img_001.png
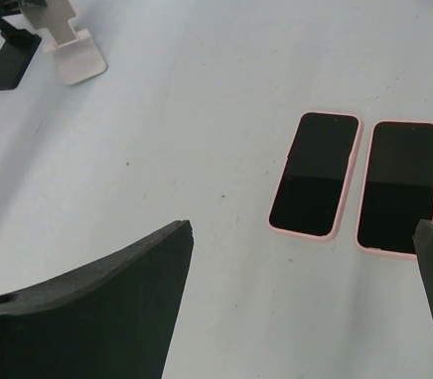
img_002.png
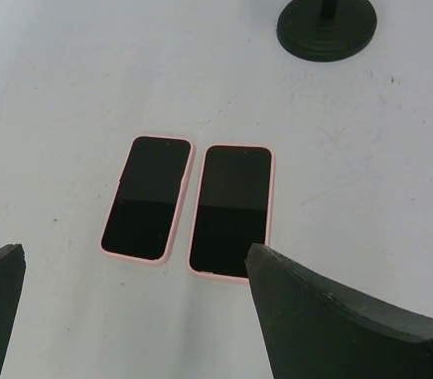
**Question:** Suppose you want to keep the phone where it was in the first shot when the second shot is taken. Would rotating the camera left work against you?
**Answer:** No.

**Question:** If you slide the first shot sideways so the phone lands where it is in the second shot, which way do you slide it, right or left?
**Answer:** Left.

